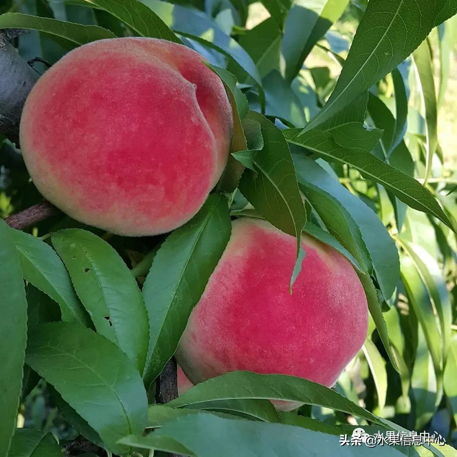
Input: Tell me the distance from the viewpoint to the peach near (128, 134). I need it in centimetres. Format: JSON
Output: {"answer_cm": 28.4}
Input: Find the depth of the green leaf near (269, 391). I need it in centimetres. Format: JSON
Output: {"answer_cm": 28.5}
Input: Could you work out the distance between the peach near (128, 134) and the green leaf near (269, 391)? I need it in centimetres. Format: JSON
Output: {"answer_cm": 11.2}
Input: Find the distance between the spot at pixel (48, 189) and the camera. I need it in centimetres. Format: JSON
Output: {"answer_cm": 29.8}
Input: What distance separates the spot at pixel (103, 370) from the camera? I need it in centimetres. Format: JSON
Output: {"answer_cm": 26.4}
Input: How far apart are the spot at pixel (48, 189) and the spot at pixel (103, 370) in real space, point to point? I need it in centimetres. Format: JSON
Output: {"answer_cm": 7.9}
